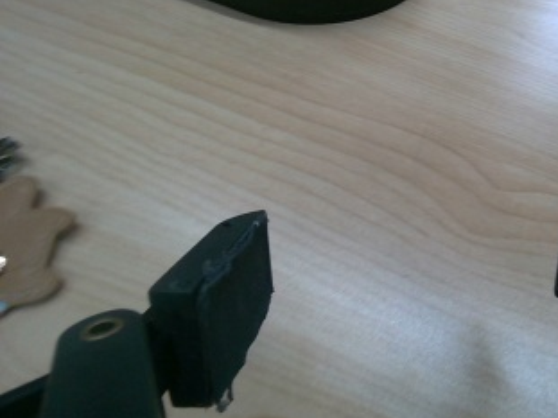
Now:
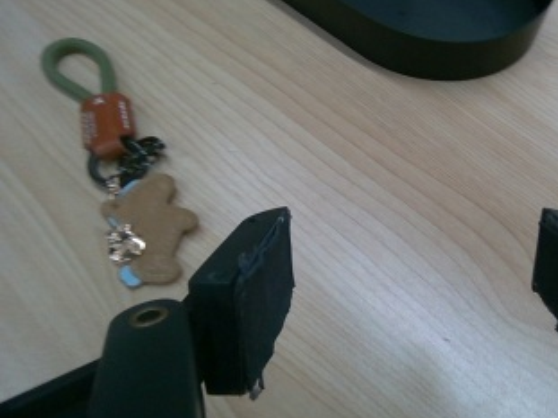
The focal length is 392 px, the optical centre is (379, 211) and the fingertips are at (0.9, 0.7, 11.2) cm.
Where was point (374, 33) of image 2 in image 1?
out of view
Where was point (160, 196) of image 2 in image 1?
[21, 202]
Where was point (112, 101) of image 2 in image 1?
out of view
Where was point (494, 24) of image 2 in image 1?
out of view
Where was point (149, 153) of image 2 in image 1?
[5, 158]
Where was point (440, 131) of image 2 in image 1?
[351, 69]
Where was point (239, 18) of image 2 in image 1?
[100, 4]
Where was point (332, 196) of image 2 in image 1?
[242, 158]
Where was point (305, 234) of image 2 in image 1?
[214, 203]
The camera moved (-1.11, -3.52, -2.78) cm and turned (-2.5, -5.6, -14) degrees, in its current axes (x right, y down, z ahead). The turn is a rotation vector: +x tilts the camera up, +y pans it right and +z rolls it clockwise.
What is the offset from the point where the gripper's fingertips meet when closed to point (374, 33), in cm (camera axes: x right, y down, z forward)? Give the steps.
Match in image 1: out of view, so can't triangulate
Depth by eye: about 23.3 cm
Right of the camera = (x - centre x) * depth / focal length = (374 - 379) * 23.3 / 392 = -0.3 cm
Down from the camera = (y - centre y) * depth / focal length = (33 - 211) * 23.3 / 392 = -10.6 cm
From the fingertips = (right, down, depth) - fingertips = (-0.3, -10.6, 23.3) - (0.9, 0.7, 11.2) = (-1.2, -11.3, 12.1) cm
Between the fingers? no
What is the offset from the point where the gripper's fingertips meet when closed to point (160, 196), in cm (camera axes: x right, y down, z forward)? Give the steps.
Match in image 1: (21, 202)
Lens distortion: small
With the camera's turn undone = (21, 202) rotated by (2.5, 5.6, 14) degrees = (97, 111)
Parallax in y = 111 - 196 = -85 px
Pixels from centre = 111 - 211 = -100 px
Depth = (focal length * move down - pixels from centre * move ahead) / parallax = (392 * (-3.52) - (-100) * (-2.78)) / (-85) = (-1379.84 - 278) / (-85) = -1657.84 / (-85) = 19.5 cm
Right of the camera = (x - centre x) * depth / focal length = (160 - 379) * 19.5 / 392 = -10.9 cm
Down from the camera = (y - centre y) * depth / focal length = (196 - 211) * 19.5 / 392 = -0.7 cm
From the fingertips = (right, down, depth) - fingertips = (-10.9, -0.7, 19.5) - (0.9, 0.7, 11.2) = (-11.8, -1.4, 8.3) cm
Between the fingers? no
